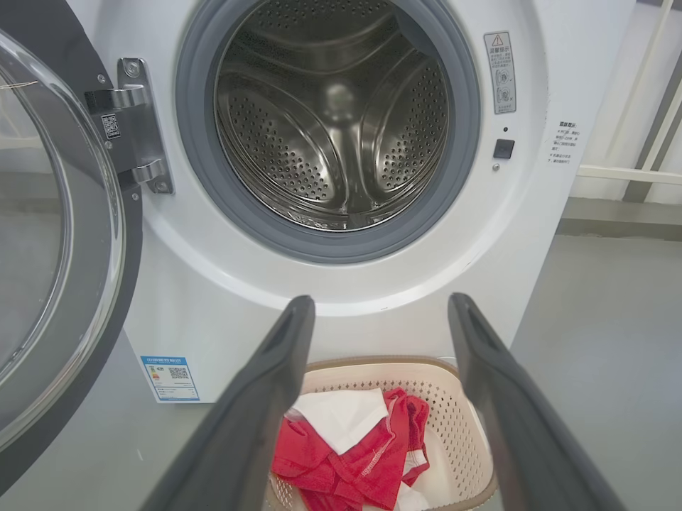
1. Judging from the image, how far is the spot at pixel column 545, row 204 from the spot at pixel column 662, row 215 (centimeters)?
~134.8 centimeters
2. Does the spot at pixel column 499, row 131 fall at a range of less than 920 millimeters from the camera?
yes
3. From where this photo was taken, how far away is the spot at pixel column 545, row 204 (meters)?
~0.401 meters
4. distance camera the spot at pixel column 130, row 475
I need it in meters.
~0.499 meters
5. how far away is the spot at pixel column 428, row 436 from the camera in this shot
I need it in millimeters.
~555 millimeters
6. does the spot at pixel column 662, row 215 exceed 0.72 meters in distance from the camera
yes
